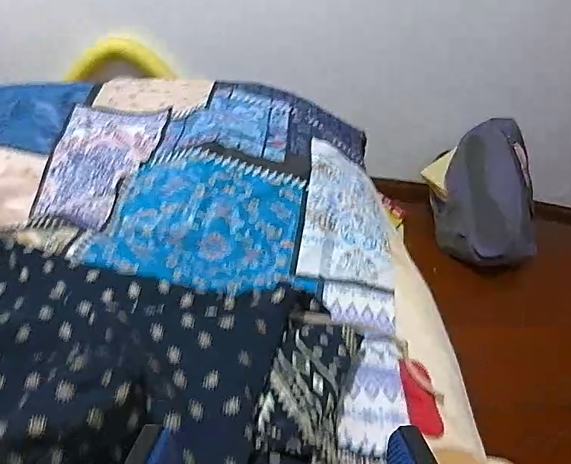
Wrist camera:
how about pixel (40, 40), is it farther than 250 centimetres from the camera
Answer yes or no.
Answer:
no
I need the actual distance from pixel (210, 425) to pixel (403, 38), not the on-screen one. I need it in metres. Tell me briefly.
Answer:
The straight-line distance between pixel (210, 425) and pixel (403, 38) is 1.311 metres.
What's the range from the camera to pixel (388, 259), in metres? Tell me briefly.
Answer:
In camera coordinates, pixel (388, 259) has a depth of 0.557 metres.
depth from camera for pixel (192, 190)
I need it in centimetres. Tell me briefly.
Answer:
In this image, the depth of pixel (192, 190) is roughly 54.9 centimetres.
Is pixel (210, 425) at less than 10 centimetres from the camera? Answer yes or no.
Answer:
no
